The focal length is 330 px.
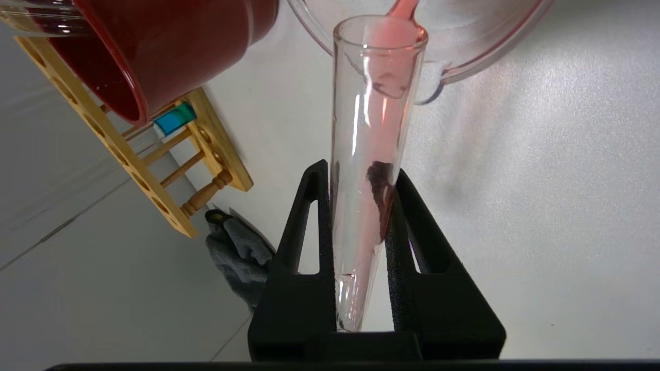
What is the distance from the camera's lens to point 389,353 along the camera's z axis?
0.061 m

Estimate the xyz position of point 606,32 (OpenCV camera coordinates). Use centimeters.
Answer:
(8.6, -4.6, 10.1)

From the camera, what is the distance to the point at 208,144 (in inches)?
13.39

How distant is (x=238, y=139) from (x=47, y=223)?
12.23 inches

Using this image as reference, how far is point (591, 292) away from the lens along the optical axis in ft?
0.558

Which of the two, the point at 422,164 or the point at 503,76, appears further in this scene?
the point at 422,164

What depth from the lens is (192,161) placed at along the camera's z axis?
1.187 feet

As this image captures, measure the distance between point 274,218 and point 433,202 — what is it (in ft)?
0.788

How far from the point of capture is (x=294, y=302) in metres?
0.075

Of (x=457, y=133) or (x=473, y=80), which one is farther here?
(x=457, y=133)

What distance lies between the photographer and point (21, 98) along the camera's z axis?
0.372 meters

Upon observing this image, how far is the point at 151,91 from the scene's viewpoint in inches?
5.33

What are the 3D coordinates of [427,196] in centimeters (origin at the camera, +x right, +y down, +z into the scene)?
(6.1, 0.8, 20.2)

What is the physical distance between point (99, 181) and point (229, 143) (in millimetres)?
253

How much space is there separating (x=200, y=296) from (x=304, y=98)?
1.839 ft

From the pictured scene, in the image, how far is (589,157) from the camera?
12.8 centimetres

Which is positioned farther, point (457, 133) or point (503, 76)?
point (457, 133)
